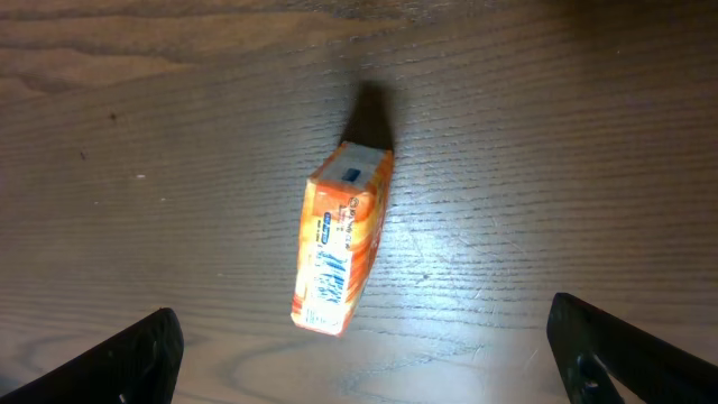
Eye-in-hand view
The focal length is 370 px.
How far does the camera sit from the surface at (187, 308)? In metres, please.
Around 0.253 metres
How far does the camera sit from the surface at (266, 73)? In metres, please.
Around 0.169 metres
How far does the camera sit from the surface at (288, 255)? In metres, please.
Around 0.215 metres
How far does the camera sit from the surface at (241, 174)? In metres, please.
Around 0.196 metres
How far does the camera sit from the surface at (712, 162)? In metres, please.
Around 0.150 metres
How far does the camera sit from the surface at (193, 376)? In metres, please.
Around 0.288 metres
